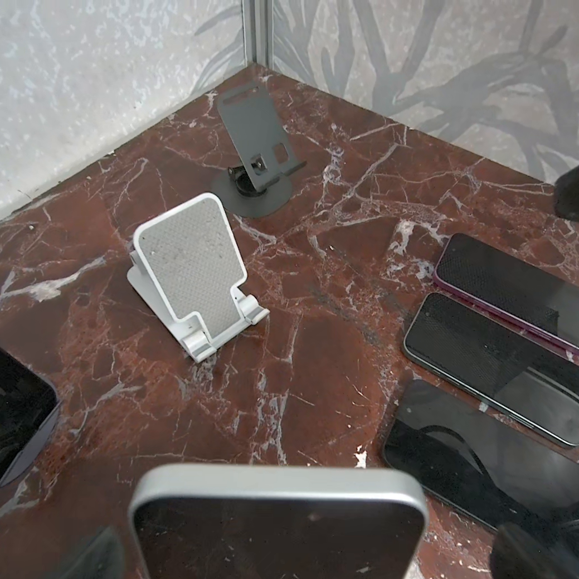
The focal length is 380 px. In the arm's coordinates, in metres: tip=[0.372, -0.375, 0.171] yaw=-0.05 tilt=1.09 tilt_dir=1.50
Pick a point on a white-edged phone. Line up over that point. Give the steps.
White-edged phone: pixel (277, 551)
Spot straight below the gripper: (304, 550)
Gap right in the picture ≈ -0.007 m
Gap up in the picture ≈ 0.000 m
Picture right, in the arm's axes = (cos(yaw), sin(yaw)) = (cos(-0.05), sin(-0.05)) = (0.999, -0.050)
Picture up, in the arm's axes = (-sin(yaw), cos(yaw)) = (0.050, 0.999)
Move = gap right · picture right + gap up · picture up = -0.007 · (0.999, -0.050) + 0.000 · (0.050, 0.999) = (-0.007, 0.000) m
Target = tip + move = (0.372, -0.375) + (-0.007, 0.000) = (0.365, -0.375) m
Distance to move = √((-0.007)² + 0.000²) = 0.007 m
Lined up before the move (within 0.02 m)? 0.007 < 0.02, so yes
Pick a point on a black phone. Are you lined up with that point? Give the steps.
Black phone: pixel (496, 475)
Spot straight below the gripper: (304, 550)
Gap right in the picture ≈ 0.140 m
Gap up in the picture ≈ 0.063 m
Picture right, in the arm's axes = (cos(yaw), sin(yaw)) = (cos(-0.05), sin(-0.05)) = (0.999, -0.050)
Picture up, in the arm's axes = (-sin(yaw), cos(yaw)) = (0.050, 0.999)
Move = gap right · picture right + gap up · picture up = 0.140 · (0.999, -0.050) + 0.063 · (0.050, 0.999) = (0.143, 0.056) m
Target = tip + move = (0.372, -0.375) + (0.143, 0.056) = (0.515, -0.319) m
Distance to move = √(0.143² + 0.056²) = 0.154 m
Lined up (within 0.02 m)? 0.154 ≥ 0.02, so no
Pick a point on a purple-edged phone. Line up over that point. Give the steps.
Purple-edged phone: pixel (511, 288)
Spot straight below the gripper: (304, 550)
Gap right in the picture ≈ 0.200 m
Gap up in the picture ≈ 0.220 m
Picture right, in the arm's axes = (cos(yaw), sin(yaw)) = (cos(-0.05), sin(-0.05)) = (0.999, -0.050)
Picture up, in the arm's axes = (-sin(yaw), cos(yaw)) = (0.050, 0.999)
Move = gap right · picture right + gap up · picture up = 0.200 · (0.999, -0.050) + 0.220 · (0.050, 0.999) = (0.211, 0.210) m
Target = tip + move = (0.372, -0.375) + (0.211, 0.210) = (0.583, -0.165) m
Distance to move = √(0.211² + 0.210²) = 0.298 m
Lined up before the move (within 0.02 m)? 0.298 ≥ 0.02, so no
